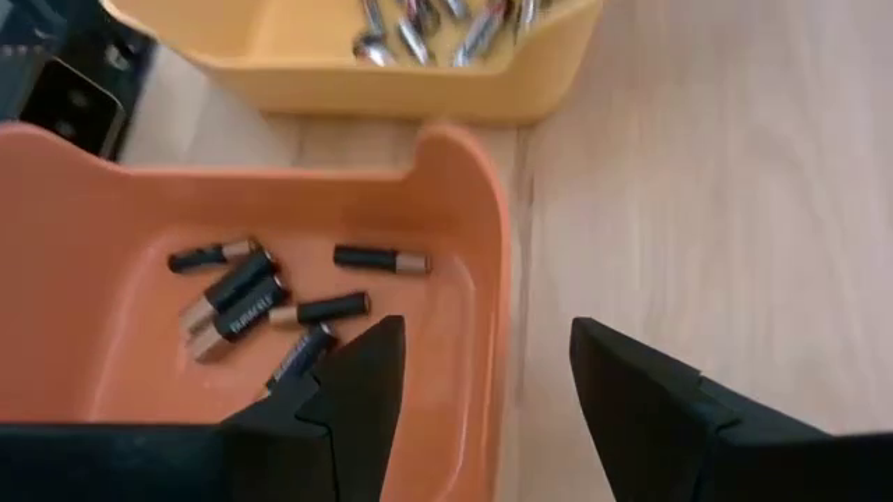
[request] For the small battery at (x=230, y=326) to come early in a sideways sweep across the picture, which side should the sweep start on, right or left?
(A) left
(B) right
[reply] (A) left
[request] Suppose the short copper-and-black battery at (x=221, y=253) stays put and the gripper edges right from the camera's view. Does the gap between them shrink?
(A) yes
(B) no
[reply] (B) no
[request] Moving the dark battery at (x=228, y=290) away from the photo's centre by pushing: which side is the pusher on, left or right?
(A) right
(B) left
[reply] (A) right
